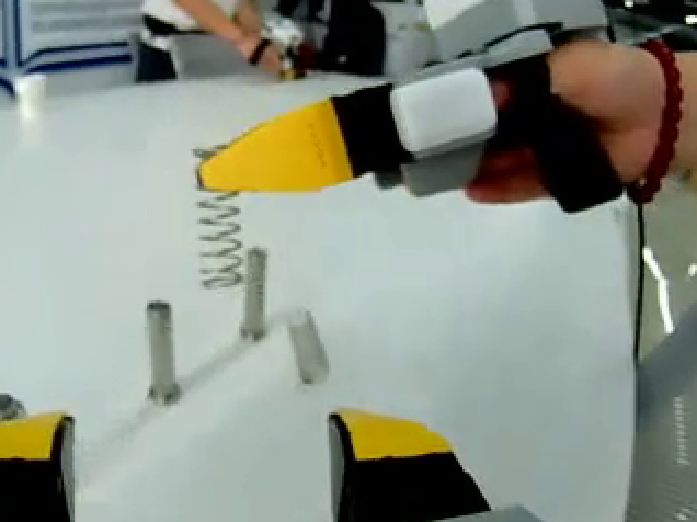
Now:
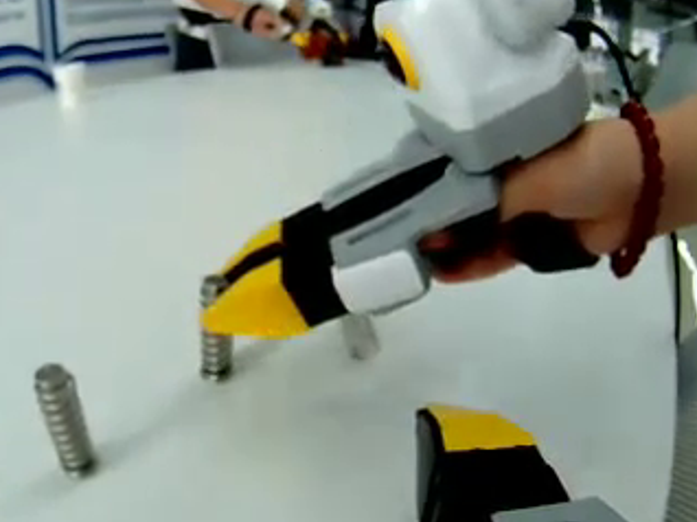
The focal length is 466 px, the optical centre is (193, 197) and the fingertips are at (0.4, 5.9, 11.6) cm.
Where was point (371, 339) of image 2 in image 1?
[320, 362]
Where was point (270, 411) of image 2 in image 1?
[221, 435]
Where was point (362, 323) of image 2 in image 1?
[313, 344]
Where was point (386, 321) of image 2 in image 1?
[335, 342]
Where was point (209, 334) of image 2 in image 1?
[155, 358]
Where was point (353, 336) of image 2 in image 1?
[303, 359]
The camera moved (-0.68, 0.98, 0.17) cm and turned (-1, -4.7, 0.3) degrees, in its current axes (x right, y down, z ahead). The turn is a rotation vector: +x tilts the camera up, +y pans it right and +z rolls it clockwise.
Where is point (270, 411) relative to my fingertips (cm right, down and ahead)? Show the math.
In image 1: (221, 435)
Lens distortion: too large to triangulate
Estimated depth ≈ 20.2 cm
Right of the camera ≈ 3.7 cm
Down from the camera ≈ 10.1 cm
Offset = (right, down, depth) − fingertips = (3.7, 10.1, 20.2) − (0.4, 5.9, 11.6) = (3.3, 4.2, 8.6) cm
Would the fingertips close on that exact spot? no
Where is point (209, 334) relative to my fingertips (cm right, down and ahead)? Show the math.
In image 1: (155, 358)
Lens distortion: too large to triangulate
Estimated depth ≈ 21.4 cm
Right of the camera ≈ 0.8 cm
Down from the camera ≈ 6.5 cm
Offset = (right, down, depth) − fingertips = (0.8, 6.5, 21.4) − (0.4, 5.9, 11.6) = (0.4, 0.6, 9.8) cm
Would the fingertips close on that exact spot? no
